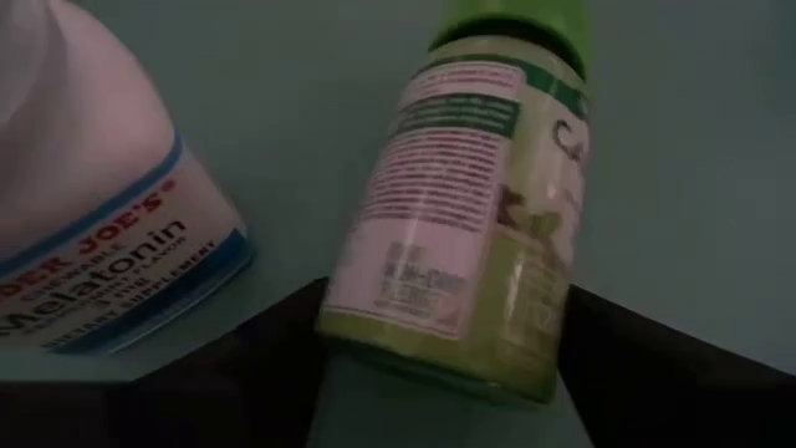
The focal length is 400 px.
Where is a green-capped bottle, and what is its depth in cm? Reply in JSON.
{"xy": [479, 213], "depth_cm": 6.9}
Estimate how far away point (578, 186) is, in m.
0.081
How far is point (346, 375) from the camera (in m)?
0.103
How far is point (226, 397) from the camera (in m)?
0.055
